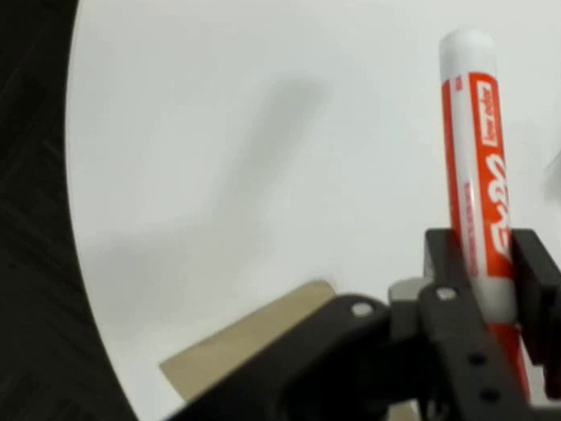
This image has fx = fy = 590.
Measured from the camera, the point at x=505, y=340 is 0.139 m away.
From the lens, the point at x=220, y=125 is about 0.278 m away.
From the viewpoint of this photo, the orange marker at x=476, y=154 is 0.156 m away.
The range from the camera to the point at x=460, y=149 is 0.160 m.
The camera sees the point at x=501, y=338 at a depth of 0.139 m.
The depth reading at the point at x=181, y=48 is 0.271 m.
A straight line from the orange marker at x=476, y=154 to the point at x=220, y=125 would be 0.148 m long.
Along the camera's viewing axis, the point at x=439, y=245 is 0.152 m out.
